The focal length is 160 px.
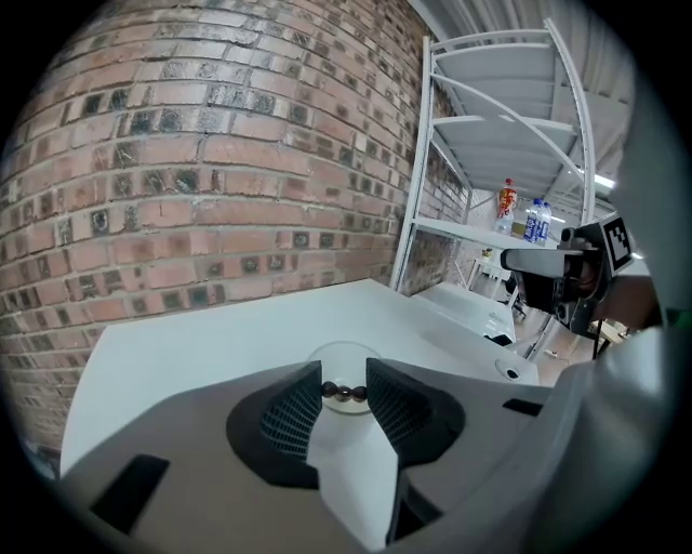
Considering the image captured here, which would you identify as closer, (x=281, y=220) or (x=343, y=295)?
(x=281, y=220)

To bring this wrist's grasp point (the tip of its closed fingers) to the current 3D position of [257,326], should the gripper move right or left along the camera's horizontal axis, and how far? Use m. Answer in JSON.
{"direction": "left", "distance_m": 0.189}

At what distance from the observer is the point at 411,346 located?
31.3 centimetres

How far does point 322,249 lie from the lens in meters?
0.46

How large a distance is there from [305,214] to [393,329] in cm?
35.2

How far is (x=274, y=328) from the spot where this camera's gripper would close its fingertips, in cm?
25.8

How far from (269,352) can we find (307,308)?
0.15m

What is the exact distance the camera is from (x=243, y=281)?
349 mm

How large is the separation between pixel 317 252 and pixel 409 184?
49.4 centimetres

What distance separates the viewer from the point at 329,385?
0.344 feet

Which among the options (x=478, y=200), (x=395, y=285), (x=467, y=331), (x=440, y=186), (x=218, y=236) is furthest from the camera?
(x=478, y=200)

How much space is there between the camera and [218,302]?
0.32 metres

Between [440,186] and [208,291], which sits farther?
[440,186]

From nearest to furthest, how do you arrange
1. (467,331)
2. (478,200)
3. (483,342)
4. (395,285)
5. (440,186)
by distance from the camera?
1. (483,342)
2. (467,331)
3. (395,285)
4. (440,186)
5. (478,200)

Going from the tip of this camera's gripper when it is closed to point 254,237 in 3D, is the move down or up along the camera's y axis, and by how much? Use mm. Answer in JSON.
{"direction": "up", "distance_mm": 137}

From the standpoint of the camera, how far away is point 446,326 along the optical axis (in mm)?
391

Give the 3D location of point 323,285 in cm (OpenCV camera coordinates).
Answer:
(-7.2, 3.3, 51.2)

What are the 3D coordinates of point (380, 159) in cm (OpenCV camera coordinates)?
(11.1, -38.3, 47.2)

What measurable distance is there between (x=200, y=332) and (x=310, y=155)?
1.497 ft

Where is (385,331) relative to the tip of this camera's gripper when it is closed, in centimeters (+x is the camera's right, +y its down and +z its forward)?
(7.9, 7.5, 24.2)

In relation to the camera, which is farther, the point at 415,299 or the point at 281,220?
the point at 415,299

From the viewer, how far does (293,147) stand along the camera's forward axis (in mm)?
308

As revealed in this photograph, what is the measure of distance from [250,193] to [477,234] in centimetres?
63.2

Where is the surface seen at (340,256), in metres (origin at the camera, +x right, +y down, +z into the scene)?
(-0.021, -0.056, 0.515)

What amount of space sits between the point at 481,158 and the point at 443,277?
3.300ft

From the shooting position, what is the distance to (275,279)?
40.0 cm

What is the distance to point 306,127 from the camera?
303mm
